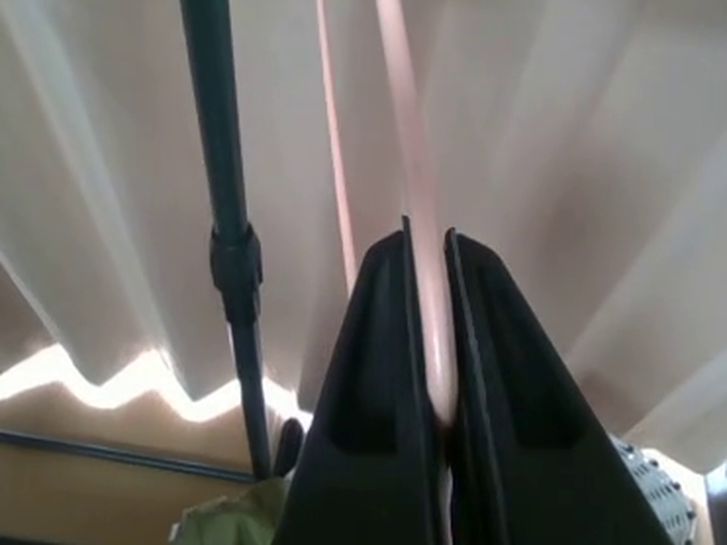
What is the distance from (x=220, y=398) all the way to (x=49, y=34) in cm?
76.6

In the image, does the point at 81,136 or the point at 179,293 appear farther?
the point at 179,293

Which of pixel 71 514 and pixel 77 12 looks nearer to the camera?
pixel 77 12

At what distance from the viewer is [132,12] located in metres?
0.474

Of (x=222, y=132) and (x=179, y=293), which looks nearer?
(x=222, y=132)

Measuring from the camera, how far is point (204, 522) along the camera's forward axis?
1.942ft

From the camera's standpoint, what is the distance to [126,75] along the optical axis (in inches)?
20.71

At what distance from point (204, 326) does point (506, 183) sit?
524mm

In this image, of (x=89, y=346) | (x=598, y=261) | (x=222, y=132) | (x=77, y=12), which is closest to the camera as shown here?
(x=222, y=132)

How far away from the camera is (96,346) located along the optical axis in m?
1.028

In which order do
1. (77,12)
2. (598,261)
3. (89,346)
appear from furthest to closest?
(89,346), (598,261), (77,12)

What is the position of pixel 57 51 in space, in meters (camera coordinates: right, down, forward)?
(-0.245, -0.177, 0.509)

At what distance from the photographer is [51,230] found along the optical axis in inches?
29.17

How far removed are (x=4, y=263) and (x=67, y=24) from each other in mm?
430

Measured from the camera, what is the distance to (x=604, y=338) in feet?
2.738

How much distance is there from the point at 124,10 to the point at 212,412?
798 mm

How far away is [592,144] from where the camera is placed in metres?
0.541

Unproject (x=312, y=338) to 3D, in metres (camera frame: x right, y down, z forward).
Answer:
(-0.076, 0.101, 0.962)

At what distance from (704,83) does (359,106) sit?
27.7 centimetres

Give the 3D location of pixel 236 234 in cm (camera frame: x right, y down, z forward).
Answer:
(-7.0, -2.1, 35.0)

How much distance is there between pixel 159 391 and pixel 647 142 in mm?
920

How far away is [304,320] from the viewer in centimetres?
91.4

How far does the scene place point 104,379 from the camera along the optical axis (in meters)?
1.126
